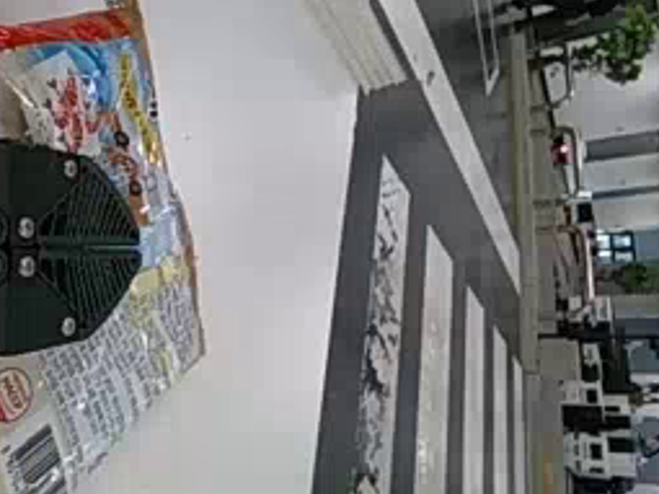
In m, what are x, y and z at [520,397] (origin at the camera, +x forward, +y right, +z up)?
(5.755, 1.936, -1.524)

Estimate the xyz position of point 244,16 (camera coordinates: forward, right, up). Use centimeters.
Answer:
(39.0, -6.0, 16.2)

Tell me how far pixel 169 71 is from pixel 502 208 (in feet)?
18.963

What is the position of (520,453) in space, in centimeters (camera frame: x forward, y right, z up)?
(543.4, 183.0, -198.7)

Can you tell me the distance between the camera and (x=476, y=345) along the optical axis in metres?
4.181

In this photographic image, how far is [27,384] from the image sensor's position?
21.9 centimetres

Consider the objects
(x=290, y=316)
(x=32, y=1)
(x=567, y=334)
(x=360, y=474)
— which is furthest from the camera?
(x=567, y=334)

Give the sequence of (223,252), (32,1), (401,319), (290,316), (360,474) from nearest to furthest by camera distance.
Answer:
(32,1)
(223,252)
(290,316)
(360,474)
(401,319)

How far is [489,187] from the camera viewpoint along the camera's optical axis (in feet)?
17.325

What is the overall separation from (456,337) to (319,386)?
3.405 m

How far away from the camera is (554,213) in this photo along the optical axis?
7117 millimetres

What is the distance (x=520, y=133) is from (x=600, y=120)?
571.4 cm

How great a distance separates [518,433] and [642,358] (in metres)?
7.101

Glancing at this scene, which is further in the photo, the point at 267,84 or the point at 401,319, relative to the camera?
the point at 401,319

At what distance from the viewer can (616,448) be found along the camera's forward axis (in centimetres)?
813.8

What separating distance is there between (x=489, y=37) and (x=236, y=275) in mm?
6452

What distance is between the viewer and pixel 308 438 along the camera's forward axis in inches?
16.26

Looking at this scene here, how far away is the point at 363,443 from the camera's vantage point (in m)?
2.261

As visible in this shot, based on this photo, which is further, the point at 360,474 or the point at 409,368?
the point at 409,368

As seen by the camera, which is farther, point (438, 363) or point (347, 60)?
point (438, 363)

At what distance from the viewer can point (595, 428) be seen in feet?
26.173

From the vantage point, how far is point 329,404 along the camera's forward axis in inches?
80.11

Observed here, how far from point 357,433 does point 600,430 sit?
7.054 m
